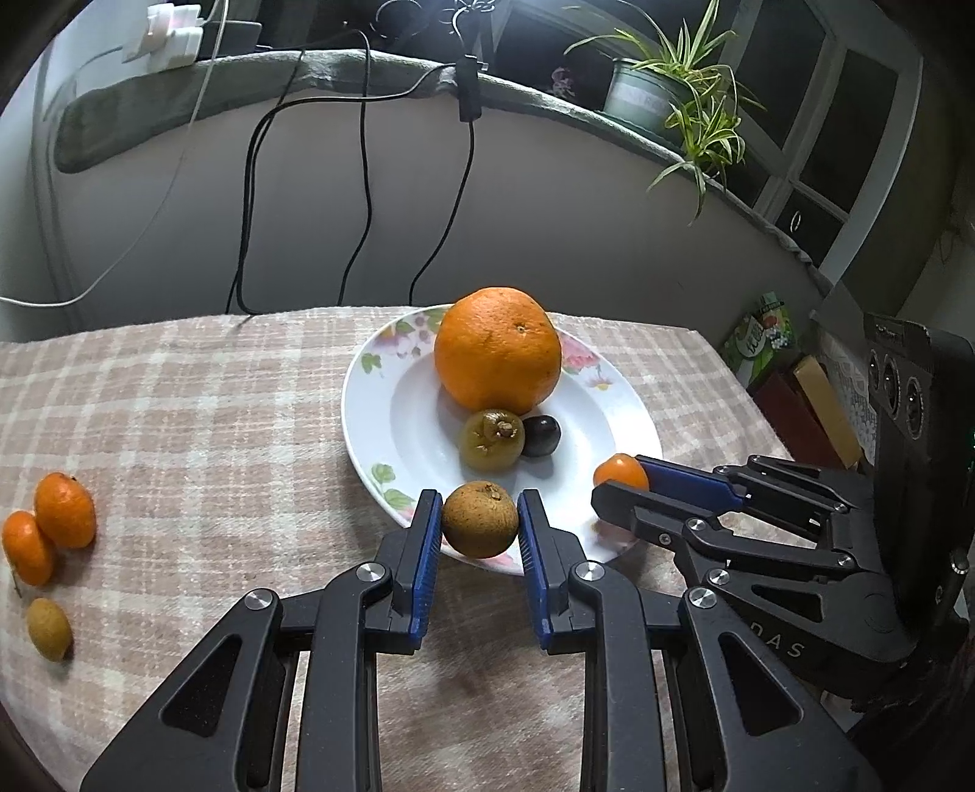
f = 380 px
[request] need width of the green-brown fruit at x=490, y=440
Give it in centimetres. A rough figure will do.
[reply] 3 centimetres
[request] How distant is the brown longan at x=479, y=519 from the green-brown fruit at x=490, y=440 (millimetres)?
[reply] 73 millimetres
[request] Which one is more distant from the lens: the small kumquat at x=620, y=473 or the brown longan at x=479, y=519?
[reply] The small kumquat
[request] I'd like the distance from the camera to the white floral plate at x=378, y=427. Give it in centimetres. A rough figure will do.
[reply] 17 centimetres
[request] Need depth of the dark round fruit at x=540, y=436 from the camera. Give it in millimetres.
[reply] 195 millimetres
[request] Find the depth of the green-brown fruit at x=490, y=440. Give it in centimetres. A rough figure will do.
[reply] 18 centimetres
